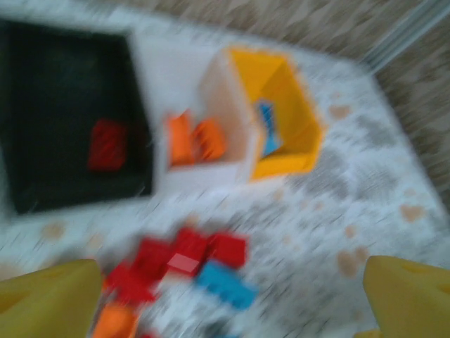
Question: Which way along the image's horizontal axis does the white bin @ (211, 92) need to go to meet the yellow bin @ (295, 120)? Reply with left or right.
Answer: Right

Question: to line up with the black bin @ (64, 84), should the gripper go left or right?
Answer: Left

Question: If the goal is to widen the gap to the black bin @ (64, 84), should the gripper travel up or down in the image?
Answer: Down

